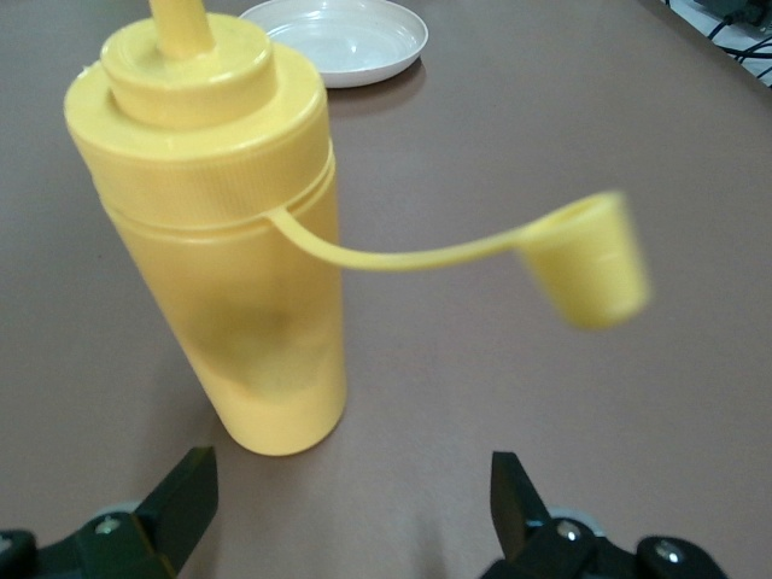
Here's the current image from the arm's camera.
From the lens, the yellow squeeze bottle at (197, 117) is about 9.9 cm away.
In the end effector frame, the vertical misalignment between the approach axis and the yellow squeeze bottle at (197, 117) is 10.4 cm up.
Relative to the jaws, the side-to-side position of the yellow squeeze bottle at (197, 117) is 3.1 cm left.
